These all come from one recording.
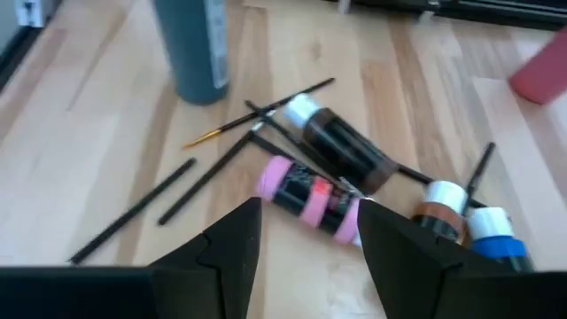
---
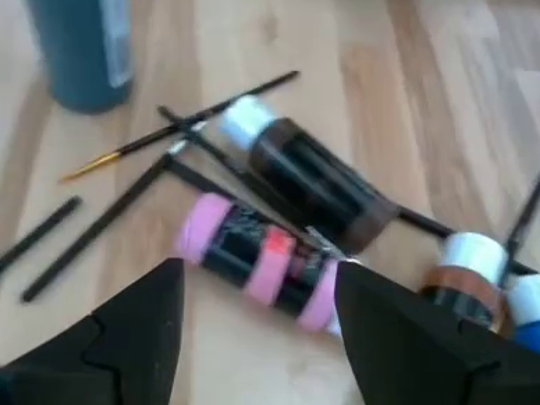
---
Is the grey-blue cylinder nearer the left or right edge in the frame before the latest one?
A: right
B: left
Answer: B
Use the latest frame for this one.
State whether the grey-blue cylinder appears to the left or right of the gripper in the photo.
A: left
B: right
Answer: A
